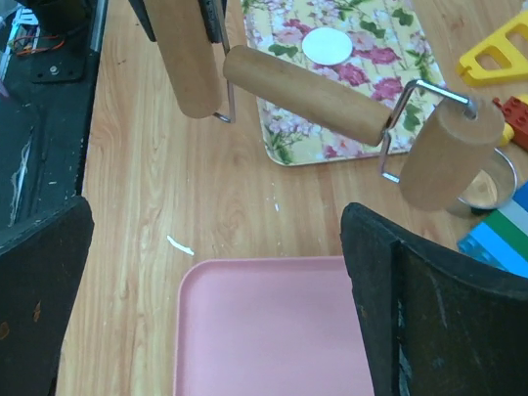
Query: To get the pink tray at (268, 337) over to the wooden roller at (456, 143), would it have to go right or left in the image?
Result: Right
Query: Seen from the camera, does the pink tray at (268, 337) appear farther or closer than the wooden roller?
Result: Farther
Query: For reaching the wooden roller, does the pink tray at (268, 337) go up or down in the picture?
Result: Up
